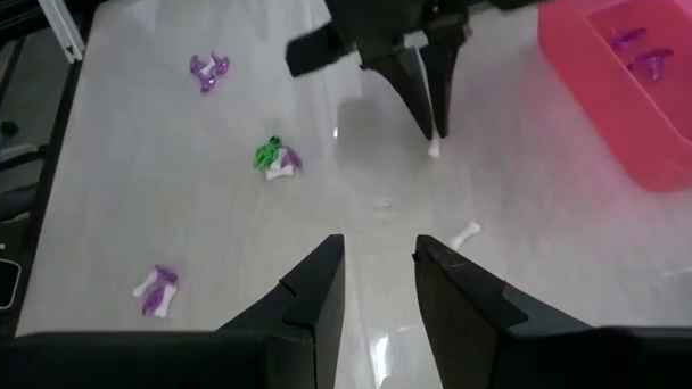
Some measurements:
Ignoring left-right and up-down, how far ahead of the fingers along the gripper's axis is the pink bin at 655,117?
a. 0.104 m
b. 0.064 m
a
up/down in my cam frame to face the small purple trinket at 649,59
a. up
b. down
a
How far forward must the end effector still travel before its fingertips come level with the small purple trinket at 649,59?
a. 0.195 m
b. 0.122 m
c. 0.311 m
a
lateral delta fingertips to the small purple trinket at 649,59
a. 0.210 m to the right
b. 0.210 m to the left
a
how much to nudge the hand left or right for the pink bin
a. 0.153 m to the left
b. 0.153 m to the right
b
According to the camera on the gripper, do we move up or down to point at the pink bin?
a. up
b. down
a
